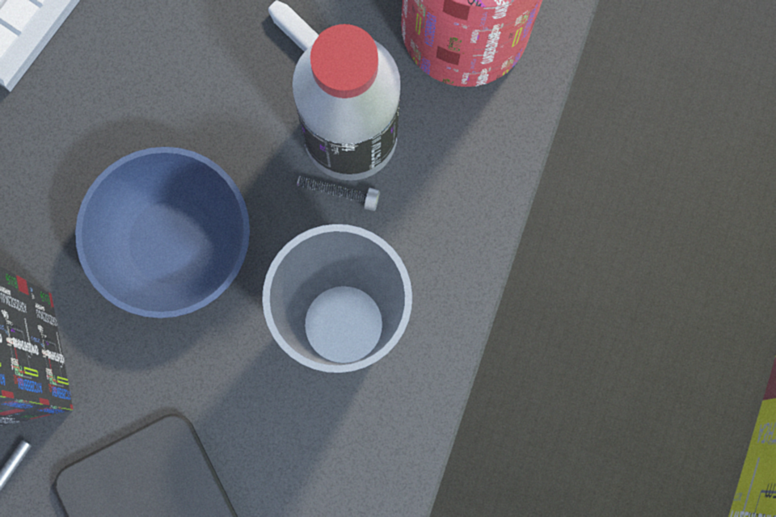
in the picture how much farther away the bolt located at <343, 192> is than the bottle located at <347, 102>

about 104 mm

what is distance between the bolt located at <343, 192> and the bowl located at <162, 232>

about 98 mm

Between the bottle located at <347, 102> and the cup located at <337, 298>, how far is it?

about 135 mm

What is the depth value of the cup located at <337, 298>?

about 692 mm

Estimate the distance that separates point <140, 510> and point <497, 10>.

about 307 mm

